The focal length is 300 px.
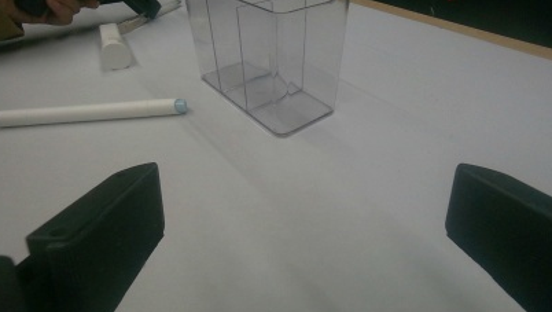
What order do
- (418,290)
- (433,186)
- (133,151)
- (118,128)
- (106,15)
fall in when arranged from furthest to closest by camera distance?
(106,15), (118,128), (133,151), (433,186), (418,290)

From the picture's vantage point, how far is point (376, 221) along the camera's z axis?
0.540 ft

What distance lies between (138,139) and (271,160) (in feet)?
0.331

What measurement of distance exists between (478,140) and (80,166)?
279 millimetres

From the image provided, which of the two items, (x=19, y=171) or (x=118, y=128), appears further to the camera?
(x=118, y=128)

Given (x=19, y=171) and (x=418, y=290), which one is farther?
(x=19, y=171)

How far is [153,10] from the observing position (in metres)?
0.402

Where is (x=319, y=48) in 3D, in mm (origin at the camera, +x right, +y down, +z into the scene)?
(27, -68, 190)

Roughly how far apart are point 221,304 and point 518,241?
11.1 cm

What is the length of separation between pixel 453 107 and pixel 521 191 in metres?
0.206

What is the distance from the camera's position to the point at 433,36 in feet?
1.203

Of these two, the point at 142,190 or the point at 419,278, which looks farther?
the point at 419,278

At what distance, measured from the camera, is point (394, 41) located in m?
0.356

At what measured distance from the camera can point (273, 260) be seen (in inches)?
5.80

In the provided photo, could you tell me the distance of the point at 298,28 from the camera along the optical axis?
0.564ft

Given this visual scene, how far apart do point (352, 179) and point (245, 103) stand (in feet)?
0.337

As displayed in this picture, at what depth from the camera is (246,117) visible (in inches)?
9.43

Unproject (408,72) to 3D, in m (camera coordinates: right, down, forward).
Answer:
(0.132, -0.084, 0.298)

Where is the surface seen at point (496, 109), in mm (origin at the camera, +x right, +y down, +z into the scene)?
(183, -39, 248)

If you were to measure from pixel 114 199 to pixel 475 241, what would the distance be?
0.302ft

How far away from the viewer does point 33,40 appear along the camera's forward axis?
36.5 cm

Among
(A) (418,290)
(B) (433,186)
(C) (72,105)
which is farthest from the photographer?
(C) (72,105)

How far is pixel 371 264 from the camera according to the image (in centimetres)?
14.6
